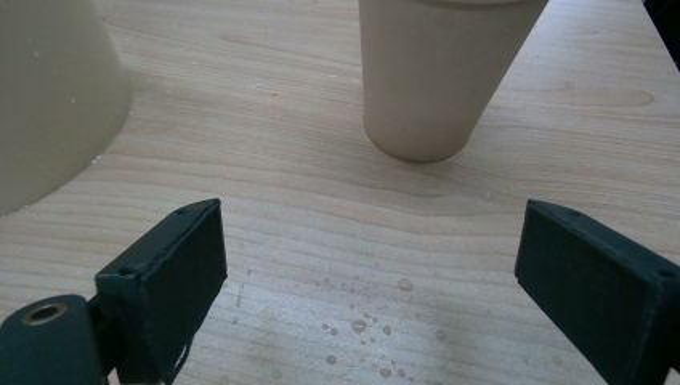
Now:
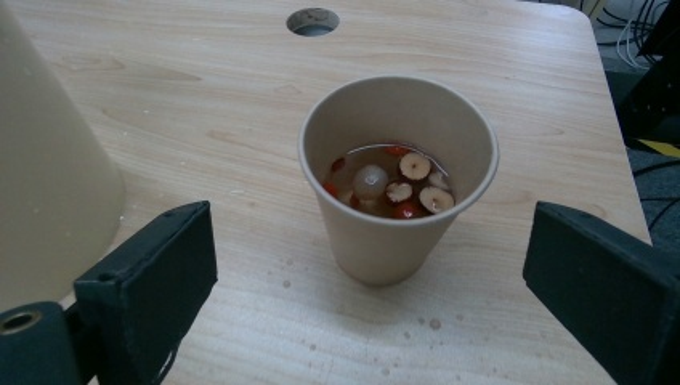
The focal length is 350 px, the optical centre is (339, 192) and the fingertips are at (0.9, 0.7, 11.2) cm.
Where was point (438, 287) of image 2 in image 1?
[487, 163]
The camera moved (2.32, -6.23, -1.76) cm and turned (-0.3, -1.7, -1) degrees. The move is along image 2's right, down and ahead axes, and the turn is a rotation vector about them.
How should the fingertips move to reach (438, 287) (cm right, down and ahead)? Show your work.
In image 1: (487, 163)
Lens distortion: small
Corrected for the turn = (487, 163) rotated by (0.3, 1.7, 1) degrees = (500, 163)
Shift in y = 163 − 287 = -124 px
Pixels from centre = 163 − 192 = -29 px
Depth = (focal length × move down − pixels from centre × move ahead) ÷ shift = (350 × (-6.23) − (-29) × (-1.76)) ÷ (-124) = (-2180.5 − 51.04) ÷ (-124) = -2231.54 ÷ (-124) = 18.0 cm
Right of the camera = (x − centre x) × depth ÷ focal length = (438 − 339) × 18.0 ÷ 350 = 5.1 cm
Down from the camera = (y − centre y) × depth ÷ focal length = (287 − 192) × 18.0 ÷ 350 = 4.9 cm
Offset = (right, down, depth) − fingertips = (5.1, 4.9, 18.0) − (0.9, 0.7, 11.2) = (4.2, 4.2, 6.8) cm
Would the fingertips close on that exact spot? no
